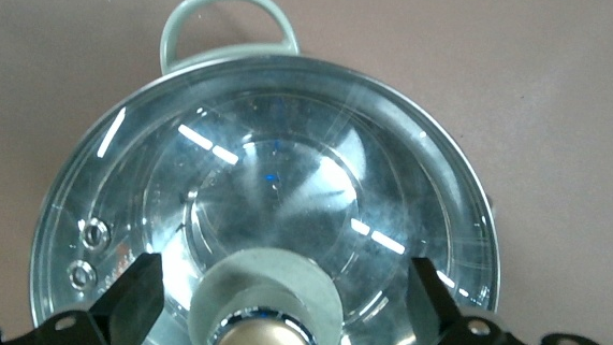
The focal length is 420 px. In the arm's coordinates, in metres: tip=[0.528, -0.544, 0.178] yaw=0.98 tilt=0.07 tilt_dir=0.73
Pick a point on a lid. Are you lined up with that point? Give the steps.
Lid: at (291, 154)
Where the gripper would land: (285, 183)
Offset right in the picture ~ 0.005 m
Offset up in the picture ~ 0.023 m
Picture right, in the arm's axes = (cos(yaw), sin(yaw)) = (cos(0.98), sin(0.98)) = (0.557, 0.830)
Picture up, in the arm's axes = (-sin(yaw), cos(yaw)) = (-0.830, 0.557)
Move = offset right * picture right + offset up * picture up = 0.005 * (0.557, 0.830) + 0.023 * (-0.830, 0.557) = (-0.016, 0.017) m
Goal = tip + move = (0.528, -0.544) + (-0.016, 0.017) = (0.512, -0.527) m
Length of the move = sqrt((-0.016)**2 + 0.017**2) = 0.023 m
Lined up (within 0.02 m)? 0.023 >= 0.02, so no
